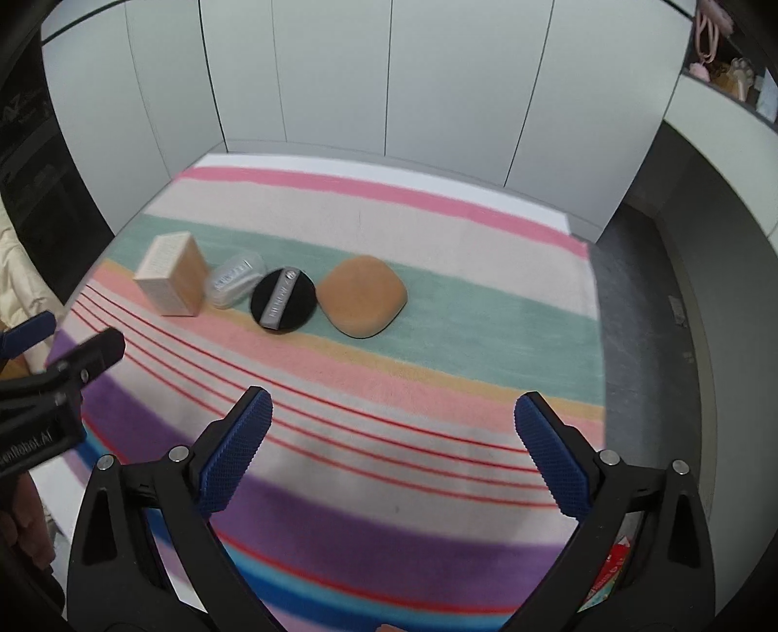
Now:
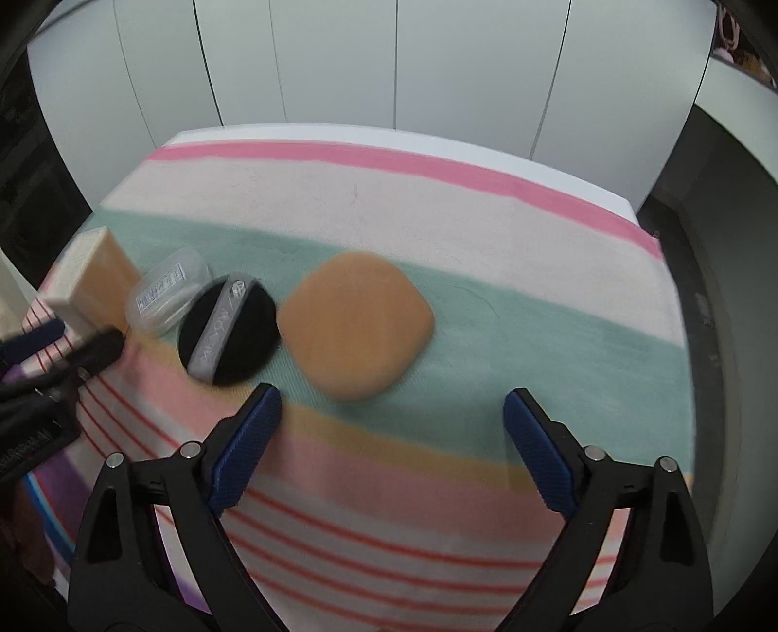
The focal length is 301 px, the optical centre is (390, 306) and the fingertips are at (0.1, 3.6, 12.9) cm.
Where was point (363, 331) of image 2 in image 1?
[367, 299]
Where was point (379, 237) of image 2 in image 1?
[376, 247]
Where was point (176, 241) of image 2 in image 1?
[231, 245]
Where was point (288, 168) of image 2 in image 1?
[310, 196]
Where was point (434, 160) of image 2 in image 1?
[414, 191]
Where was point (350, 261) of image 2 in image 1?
[359, 262]
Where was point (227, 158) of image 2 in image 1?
[260, 184]
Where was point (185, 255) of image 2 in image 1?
[248, 254]
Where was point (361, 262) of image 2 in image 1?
[365, 262]
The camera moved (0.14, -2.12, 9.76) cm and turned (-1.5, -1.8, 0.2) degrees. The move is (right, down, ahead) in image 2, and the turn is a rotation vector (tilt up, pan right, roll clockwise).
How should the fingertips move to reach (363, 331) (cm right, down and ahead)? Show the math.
Match in image 1: (367, 299)
Lens distortion: small
Corrected for the turn = (367, 299) rotated by (1.5, 1.8, -0.2) degrees = (376, 291)
Disparity in y = 291 − 331 = -40 px
Pixels from centre = 291 − 306 = -15 px
Depth = (focal length × move down − pixels from centre × move ahead) ÷ disparity = (301 × (-2.12) − (-15) × 9.76) ÷ (-40) = (-638.12 − (-146.4)) ÷ (-40) = -491.72 ÷ (-40) = 12.3 cm
Right of the camera = (x − centre x) × depth ÷ focal length = (363 − 390) × 12.3 ÷ 301 = -1.1 cm
Down from the camera = (y − centre y) × depth ÷ focal length = (331 − 306) × 12.3 ÷ 301 = 1.0 cm
From the fingertips = (right, down, depth) − fingertips = (-1.1, 1.0, 12.3) − (0.1, 3.6, 12.9) = (-1.2, -2.6, -0.6) cm
If I closed now, would that point be between the fingertips? no
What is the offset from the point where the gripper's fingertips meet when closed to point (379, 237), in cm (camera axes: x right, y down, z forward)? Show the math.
Match in image 1: (376, 247)
Lens distortion: small
Corrected for the turn = (376, 247) rotated by (1.5, 1.8, -0.2) degrees = (385, 239)
Disparity in x = 385 − 379 = 6 px, too small to triangulate
Estimated depth ≈ 16.4 cm
Right of the camera = (x − centre x) × depth ÷ focal length = (379 − 390) × 16.4 ÷ 301 = -0.6 cm
Down from the camera = (y − centre y) × depth ÷ focal length = (237 − 306) × 16.4 ÷ 301 = -3.8 cm
From the fingertips = (right, down, depth) − fingertips = (-0.6, -3.8, 16.4) − (0.1, 3.6, 12.9) = (-0.7, -7.4, 3.5) cm
If I closed now, would that point be between the fingertips? no
